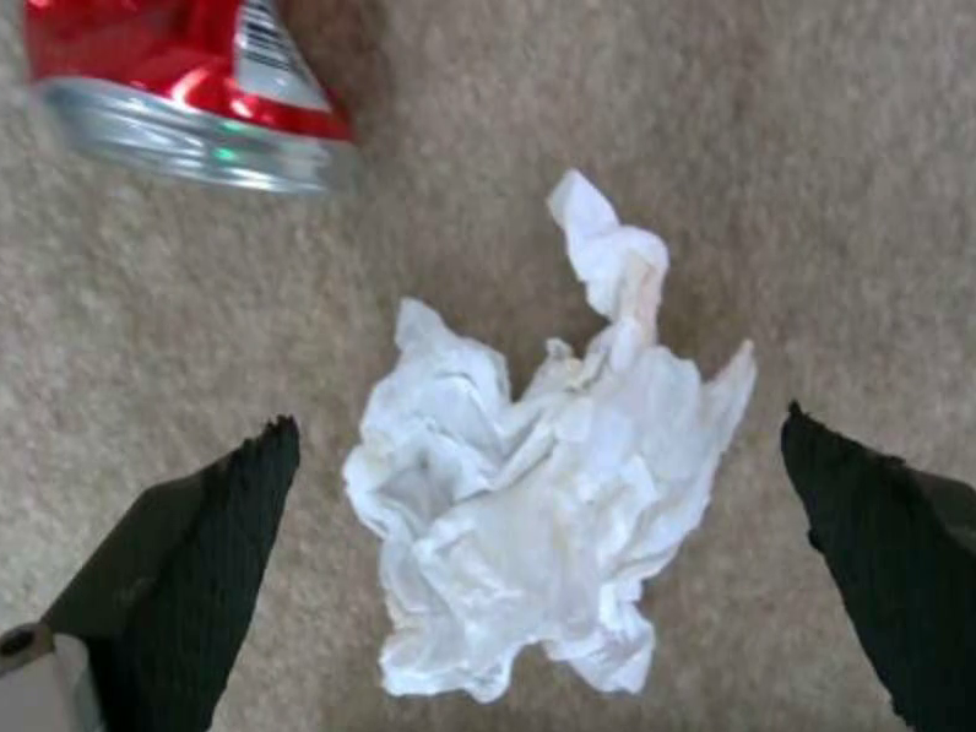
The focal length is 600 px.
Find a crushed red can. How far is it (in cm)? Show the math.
Pixel: (188, 86)
Opposite edges: (41, 97), (329, 97)
Size in the image = 329 − 41 = 288 px
Actual size ≈ 4.5 cm
Depth = focal length × actual size ÷ size in the image = 600 × 4.5 ÷ 288 = 9.4 cm
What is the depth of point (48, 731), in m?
0.063
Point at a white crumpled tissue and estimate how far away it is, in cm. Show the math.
Pixel: (545, 491)
Opposite edges: (371, 391), (703, 515)
Size in the image = √((703 − 371)² + (515 − 391)²) = 354 px
Actual size ≈ 8.3 cm
Depth = focal length × actual size ÷ size in the image = 600 × 8.3 ÷ 354 = 14.1 cm
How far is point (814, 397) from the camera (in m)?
0.139
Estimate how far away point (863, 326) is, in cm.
13.0
